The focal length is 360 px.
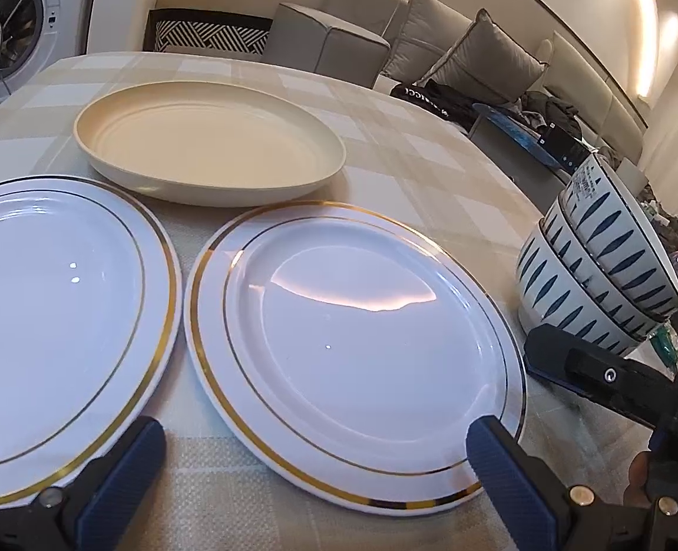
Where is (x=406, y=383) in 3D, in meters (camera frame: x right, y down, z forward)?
(0.031, 0.049, 0.160)

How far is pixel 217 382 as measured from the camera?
12.3cm

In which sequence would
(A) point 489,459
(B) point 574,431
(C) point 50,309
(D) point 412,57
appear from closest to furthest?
(A) point 489,459, (C) point 50,309, (B) point 574,431, (D) point 412,57

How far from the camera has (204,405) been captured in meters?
0.120

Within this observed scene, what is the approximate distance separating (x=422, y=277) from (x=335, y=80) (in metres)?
0.480

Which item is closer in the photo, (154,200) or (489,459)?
(489,459)

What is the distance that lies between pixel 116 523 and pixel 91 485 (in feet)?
0.041

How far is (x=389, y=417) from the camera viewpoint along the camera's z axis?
0.467 feet

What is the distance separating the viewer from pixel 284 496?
10.7 cm

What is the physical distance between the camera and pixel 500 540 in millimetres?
117

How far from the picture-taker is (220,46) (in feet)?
4.188

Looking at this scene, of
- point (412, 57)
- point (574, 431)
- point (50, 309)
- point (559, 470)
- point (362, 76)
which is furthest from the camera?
point (412, 57)

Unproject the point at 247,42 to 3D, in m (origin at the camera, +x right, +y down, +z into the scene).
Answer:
(-0.376, -1.029, 1.309)

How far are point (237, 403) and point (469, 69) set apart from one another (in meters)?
1.460

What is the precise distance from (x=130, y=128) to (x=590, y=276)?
1.064 feet

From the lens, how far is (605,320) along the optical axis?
0.542 ft

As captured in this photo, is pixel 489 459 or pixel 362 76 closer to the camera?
pixel 489 459

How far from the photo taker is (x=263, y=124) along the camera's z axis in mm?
294

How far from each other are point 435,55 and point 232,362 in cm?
154.0

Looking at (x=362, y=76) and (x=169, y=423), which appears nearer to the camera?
(x=169, y=423)

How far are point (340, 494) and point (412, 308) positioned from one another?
11.5 centimetres

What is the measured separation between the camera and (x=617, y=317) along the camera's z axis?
0.523 feet

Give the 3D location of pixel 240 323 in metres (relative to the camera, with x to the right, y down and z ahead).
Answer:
(-0.042, 0.020, 0.150)
